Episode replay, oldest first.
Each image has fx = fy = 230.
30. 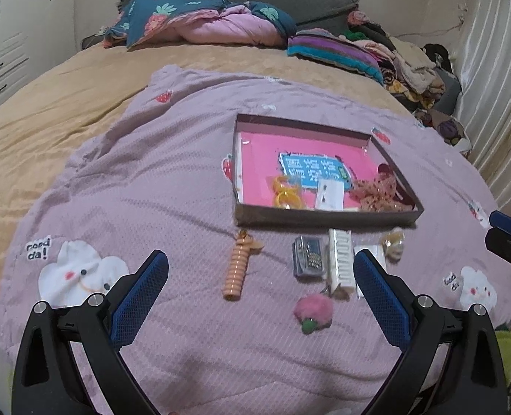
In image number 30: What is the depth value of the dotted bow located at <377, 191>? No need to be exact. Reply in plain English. Maybe 326mm.
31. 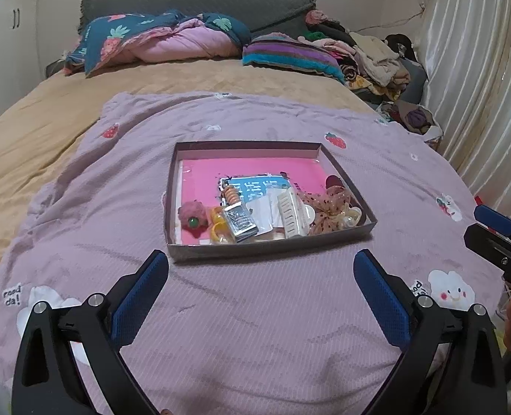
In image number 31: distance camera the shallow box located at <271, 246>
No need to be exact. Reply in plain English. Its depth is about 280mm.
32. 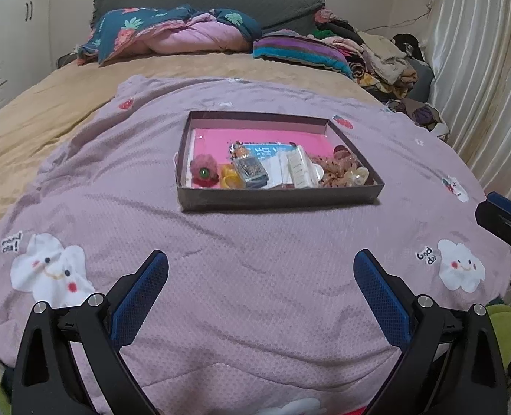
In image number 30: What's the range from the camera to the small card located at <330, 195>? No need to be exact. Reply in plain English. Somewhere near 318mm.
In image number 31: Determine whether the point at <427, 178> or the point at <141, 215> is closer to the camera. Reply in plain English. That's the point at <141, 215>.
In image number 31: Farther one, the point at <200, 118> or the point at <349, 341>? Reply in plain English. That's the point at <200, 118>.
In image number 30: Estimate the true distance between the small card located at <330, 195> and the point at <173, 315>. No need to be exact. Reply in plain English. roughly 255mm
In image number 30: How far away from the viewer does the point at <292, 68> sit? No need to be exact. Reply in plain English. The camera is 845mm from the point at <292, 68>.
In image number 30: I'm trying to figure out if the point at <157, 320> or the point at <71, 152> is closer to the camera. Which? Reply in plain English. The nearer one is the point at <157, 320>.
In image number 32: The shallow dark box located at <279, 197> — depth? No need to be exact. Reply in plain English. 285mm or so.
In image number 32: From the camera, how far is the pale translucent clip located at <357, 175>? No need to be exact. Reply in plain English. 304mm, roughly.
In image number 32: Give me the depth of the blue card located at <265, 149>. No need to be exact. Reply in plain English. Roughly 395mm from the viewpoint.
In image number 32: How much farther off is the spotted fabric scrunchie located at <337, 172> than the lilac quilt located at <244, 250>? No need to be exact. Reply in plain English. The spotted fabric scrunchie located at <337, 172> is farther by 94mm.
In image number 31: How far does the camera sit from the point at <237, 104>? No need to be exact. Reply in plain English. Looks like 606mm.
